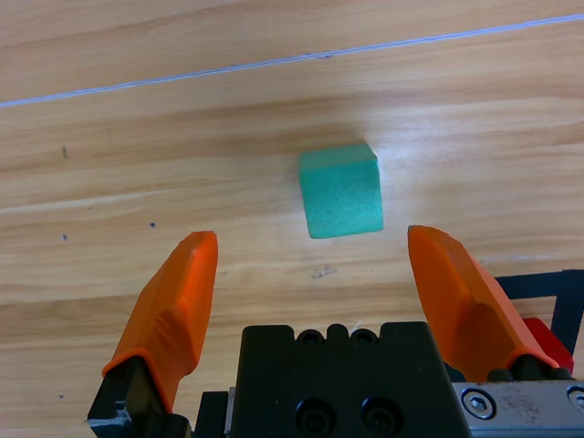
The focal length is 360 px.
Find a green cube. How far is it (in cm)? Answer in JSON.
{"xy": [339, 177], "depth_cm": 18.2}
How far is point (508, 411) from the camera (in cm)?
6.6
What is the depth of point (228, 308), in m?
0.269
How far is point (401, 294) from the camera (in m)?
0.255
